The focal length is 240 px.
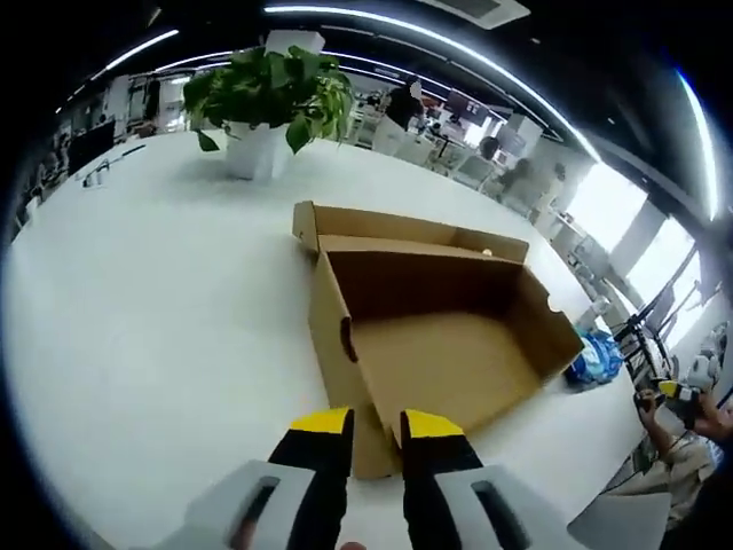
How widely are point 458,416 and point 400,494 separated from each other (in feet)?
0.290

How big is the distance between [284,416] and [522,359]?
1.017ft

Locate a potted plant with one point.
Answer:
(268, 97)

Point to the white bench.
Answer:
(149, 322)

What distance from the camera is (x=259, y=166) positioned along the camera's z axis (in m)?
0.391

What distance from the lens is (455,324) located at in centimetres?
28.6

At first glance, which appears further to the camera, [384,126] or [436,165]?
[436,165]

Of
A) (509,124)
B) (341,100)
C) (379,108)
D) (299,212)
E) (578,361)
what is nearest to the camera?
(299,212)

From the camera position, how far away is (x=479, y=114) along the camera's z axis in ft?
7.332

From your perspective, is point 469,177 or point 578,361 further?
point 469,177

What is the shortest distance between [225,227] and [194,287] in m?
0.122

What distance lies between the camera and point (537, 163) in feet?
12.628

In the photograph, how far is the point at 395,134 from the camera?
218.5 centimetres

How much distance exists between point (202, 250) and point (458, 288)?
0.331 m

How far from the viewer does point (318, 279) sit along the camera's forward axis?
0.177 metres

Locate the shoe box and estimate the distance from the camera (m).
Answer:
[430,332], 0.260 m

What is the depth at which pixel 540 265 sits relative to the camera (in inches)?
24.56

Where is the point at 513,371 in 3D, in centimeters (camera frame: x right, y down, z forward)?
(17.7, 9.5, 26.7)

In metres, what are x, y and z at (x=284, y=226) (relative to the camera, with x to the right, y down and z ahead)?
(-0.139, -0.108, 0.333)

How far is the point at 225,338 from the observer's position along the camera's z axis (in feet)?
0.624
